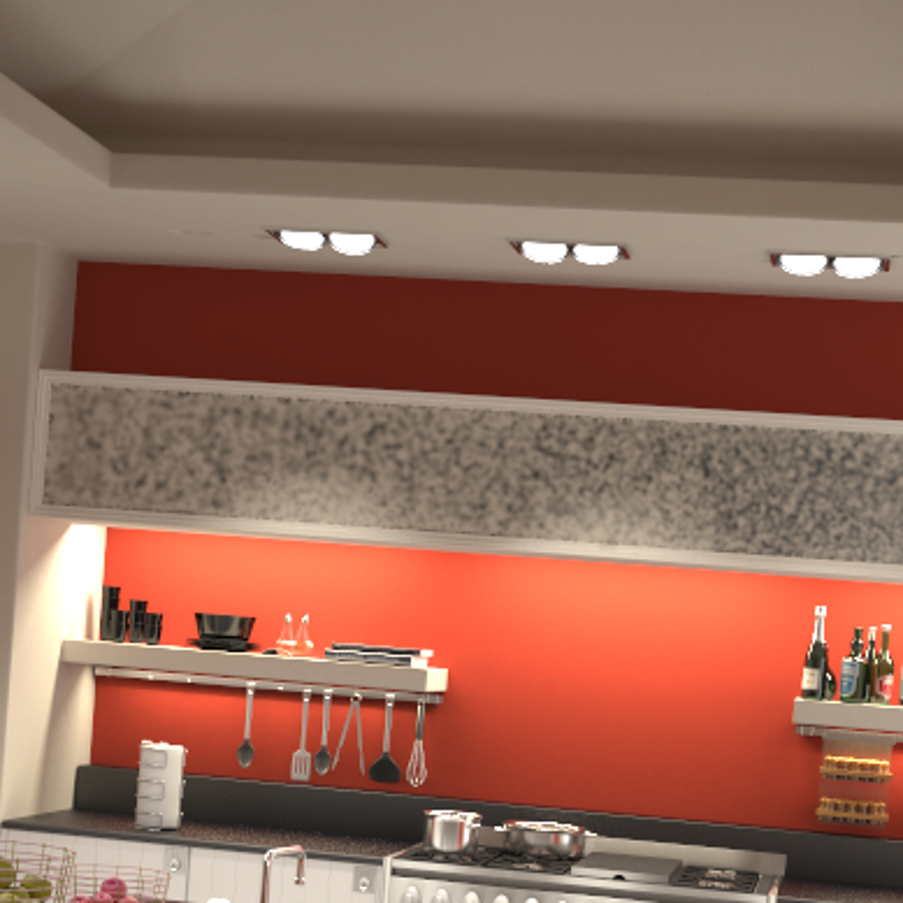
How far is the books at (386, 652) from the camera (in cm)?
751.7
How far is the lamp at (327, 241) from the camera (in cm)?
653.5
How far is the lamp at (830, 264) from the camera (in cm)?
627.5
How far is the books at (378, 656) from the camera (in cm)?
750.1
